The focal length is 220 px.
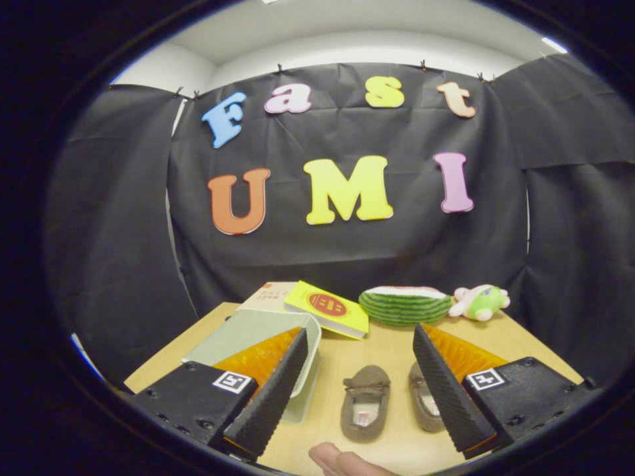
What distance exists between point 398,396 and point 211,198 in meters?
1.142

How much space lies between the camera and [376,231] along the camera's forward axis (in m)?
0.863

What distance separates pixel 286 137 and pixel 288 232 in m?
0.513

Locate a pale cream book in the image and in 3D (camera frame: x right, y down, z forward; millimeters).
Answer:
[269, 296], at (-172, 227, 716)

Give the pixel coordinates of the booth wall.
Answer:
(127, 231)

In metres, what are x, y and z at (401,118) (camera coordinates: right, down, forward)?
(0.361, -0.660, 0.819)

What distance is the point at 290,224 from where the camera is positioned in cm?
92.4

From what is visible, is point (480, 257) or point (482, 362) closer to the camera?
point (482, 362)

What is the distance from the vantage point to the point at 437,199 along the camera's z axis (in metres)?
0.797

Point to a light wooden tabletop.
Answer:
(385, 350)

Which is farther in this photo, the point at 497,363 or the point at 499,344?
the point at 499,344

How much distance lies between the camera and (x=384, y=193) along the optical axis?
848 millimetres

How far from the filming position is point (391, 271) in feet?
2.821

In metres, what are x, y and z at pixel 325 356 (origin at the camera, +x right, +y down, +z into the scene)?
(0.007, 0.357, 0.497)

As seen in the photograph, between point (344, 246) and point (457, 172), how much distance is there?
63.0 cm

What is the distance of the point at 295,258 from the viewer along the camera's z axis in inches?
36.44

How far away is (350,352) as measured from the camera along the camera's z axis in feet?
1.650

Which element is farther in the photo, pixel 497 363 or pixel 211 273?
pixel 211 273

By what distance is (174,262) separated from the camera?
0.963 metres

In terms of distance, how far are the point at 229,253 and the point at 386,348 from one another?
2.664 feet
